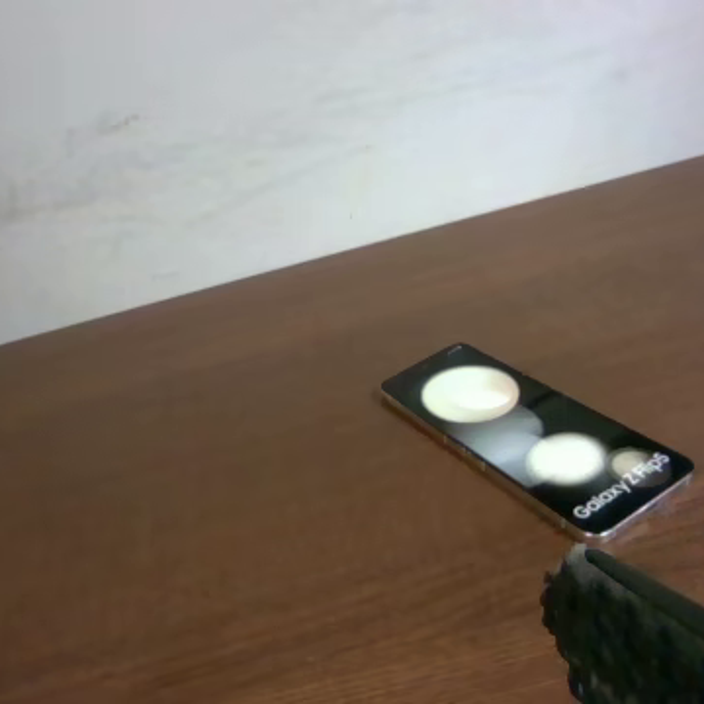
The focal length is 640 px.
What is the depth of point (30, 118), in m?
0.54
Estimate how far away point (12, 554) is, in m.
0.37
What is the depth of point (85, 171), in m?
0.56
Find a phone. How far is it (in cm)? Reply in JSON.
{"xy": [587, 470], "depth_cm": 31.1}
